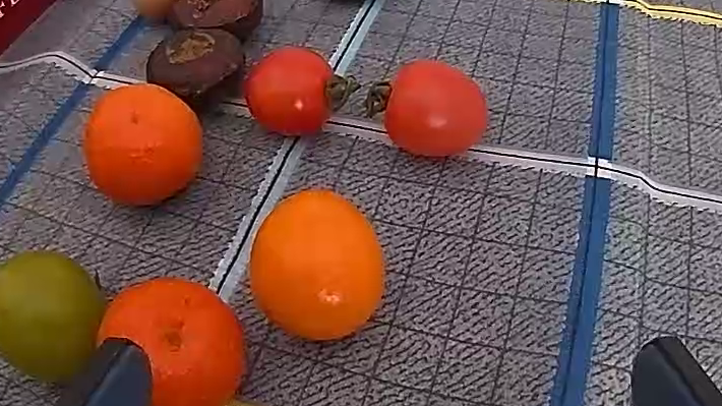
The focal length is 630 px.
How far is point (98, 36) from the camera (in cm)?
26.2
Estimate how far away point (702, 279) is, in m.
0.180
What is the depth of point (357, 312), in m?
0.157
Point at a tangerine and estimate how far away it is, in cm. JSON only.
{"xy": [314, 259], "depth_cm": 15.5}
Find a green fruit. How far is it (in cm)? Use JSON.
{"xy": [43, 301], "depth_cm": 14.5}
